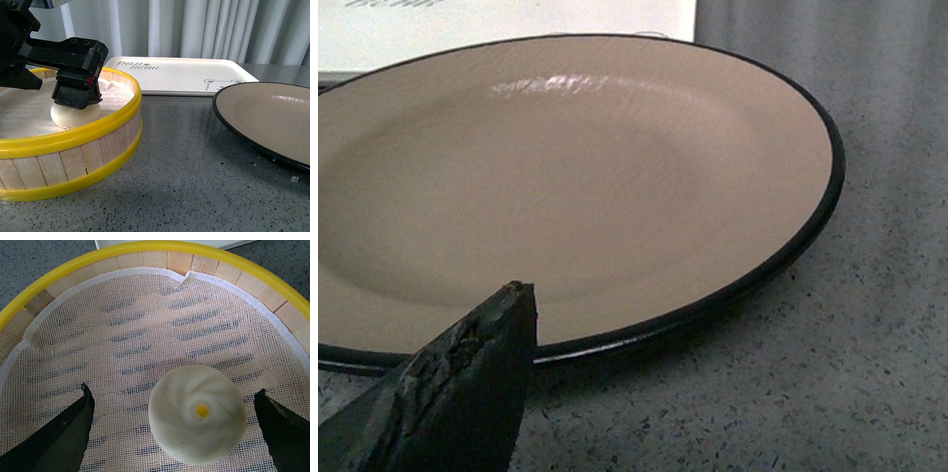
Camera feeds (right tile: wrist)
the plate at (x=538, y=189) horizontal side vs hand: left
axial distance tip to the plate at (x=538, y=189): 141 millimeters
